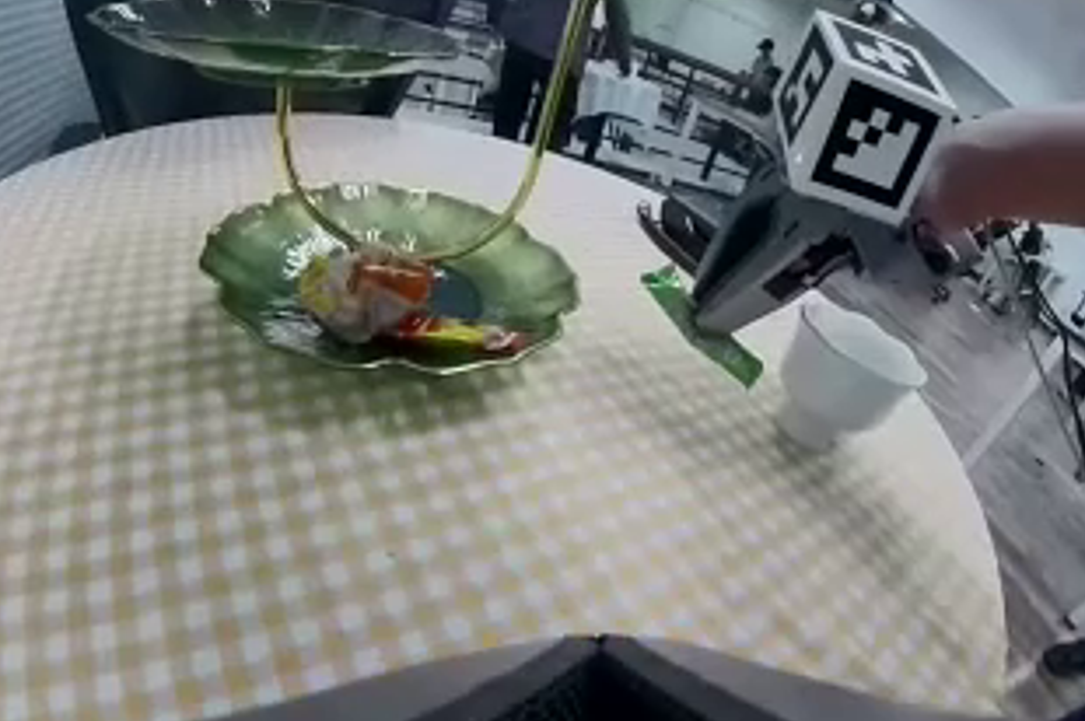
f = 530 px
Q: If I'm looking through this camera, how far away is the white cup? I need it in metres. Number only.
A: 0.347
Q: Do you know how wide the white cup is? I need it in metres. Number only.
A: 0.086
